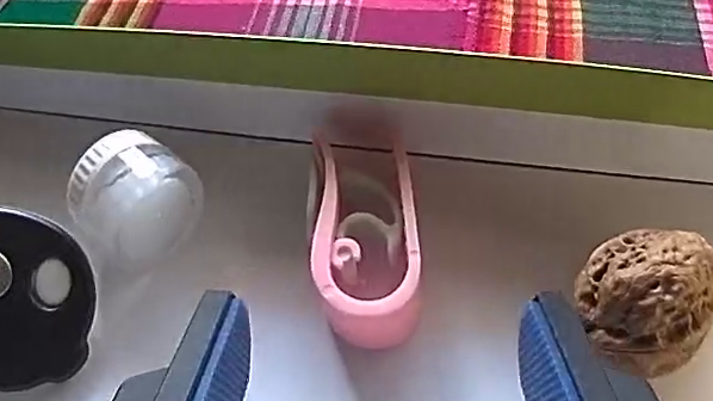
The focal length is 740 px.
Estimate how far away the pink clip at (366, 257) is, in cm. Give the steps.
Actual size ≈ 3.6 cm
Edges: (363, 346), (369, 175)
Size in the image = sqrt((369 - 363)^2 + (346 - 175)^2) = 171 px
Distance = focal length * actual size / size in the image = 740 * 3.6 / 171 = 15.6 cm
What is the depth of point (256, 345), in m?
0.149
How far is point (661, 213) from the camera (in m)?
0.159
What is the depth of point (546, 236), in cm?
15.9
